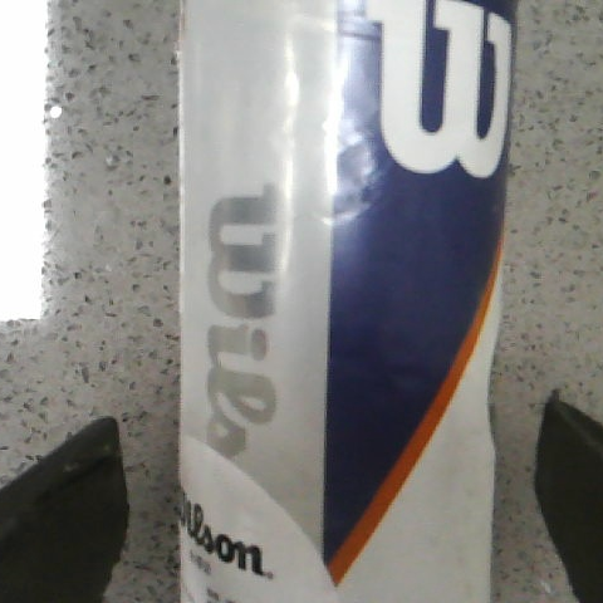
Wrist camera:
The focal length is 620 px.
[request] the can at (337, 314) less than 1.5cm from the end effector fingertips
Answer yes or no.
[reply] no
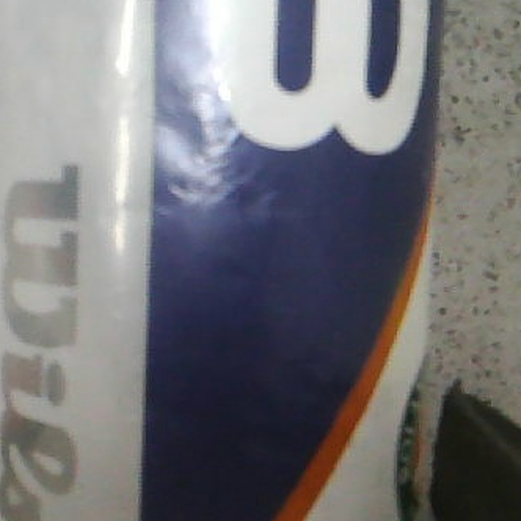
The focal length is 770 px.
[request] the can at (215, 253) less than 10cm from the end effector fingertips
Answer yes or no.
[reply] yes
